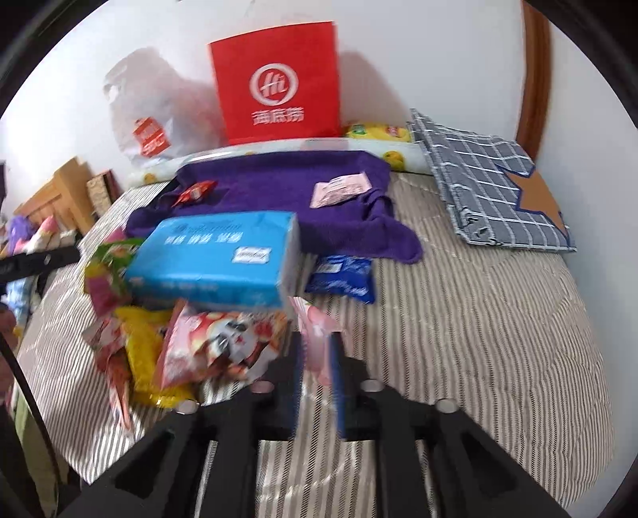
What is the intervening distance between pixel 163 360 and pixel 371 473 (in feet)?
0.52

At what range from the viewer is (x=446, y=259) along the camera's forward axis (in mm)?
244

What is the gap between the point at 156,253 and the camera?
0.19 m

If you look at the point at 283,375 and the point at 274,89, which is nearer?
the point at 283,375

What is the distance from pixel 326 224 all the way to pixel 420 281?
107mm

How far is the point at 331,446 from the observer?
13.7 centimetres

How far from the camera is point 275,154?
0.38m

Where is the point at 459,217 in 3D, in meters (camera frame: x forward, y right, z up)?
(0.269, 0.185, 0.076)

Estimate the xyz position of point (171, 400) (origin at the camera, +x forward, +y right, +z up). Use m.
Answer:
(0.151, -0.112, -0.097)

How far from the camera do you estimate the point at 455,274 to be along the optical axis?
22.9 centimetres

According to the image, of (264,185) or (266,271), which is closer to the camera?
(266,271)

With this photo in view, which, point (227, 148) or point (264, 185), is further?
point (227, 148)

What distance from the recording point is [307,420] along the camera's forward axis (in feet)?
0.49

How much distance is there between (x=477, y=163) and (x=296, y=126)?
13.10 inches

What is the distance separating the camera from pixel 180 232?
0.660ft

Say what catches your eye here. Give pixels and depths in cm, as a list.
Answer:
- purple towel (279, 183): 35.8 cm
- blue tissue pack (215, 259): 17.7 cm

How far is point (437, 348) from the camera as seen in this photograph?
0.18 metres

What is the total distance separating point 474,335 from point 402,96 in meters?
0.51
